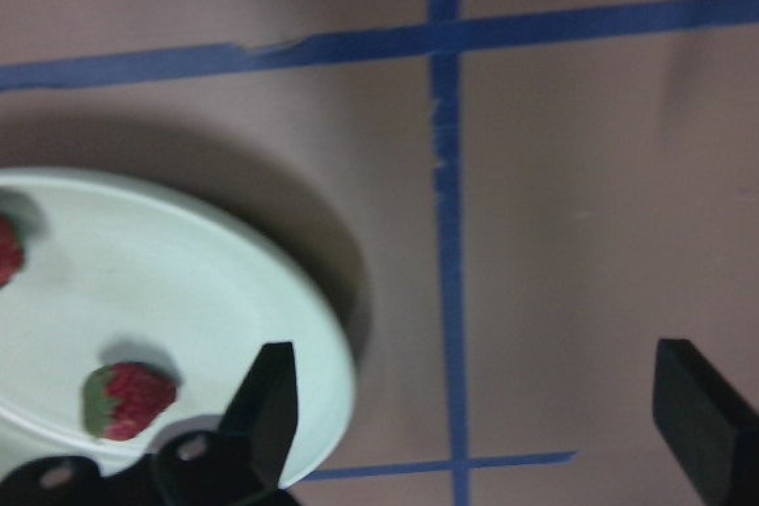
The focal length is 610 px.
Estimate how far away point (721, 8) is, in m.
0.181
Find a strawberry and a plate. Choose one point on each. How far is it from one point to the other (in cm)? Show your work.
Strawberry: at (123, 393), depth ≈ 25.2 cm
Plate: at (138, 272), depth ≈ 22.9 cm
Gap in the image plane ≈ 5.6 cm
Depth gap = 25.2 − 22.9 = 2.3 cm
Distance = √(gap in the image plane² + depth gap²) = √(5.6² + 2.3²) = 6.1 cm
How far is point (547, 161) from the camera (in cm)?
21.2
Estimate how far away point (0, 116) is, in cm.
19.4
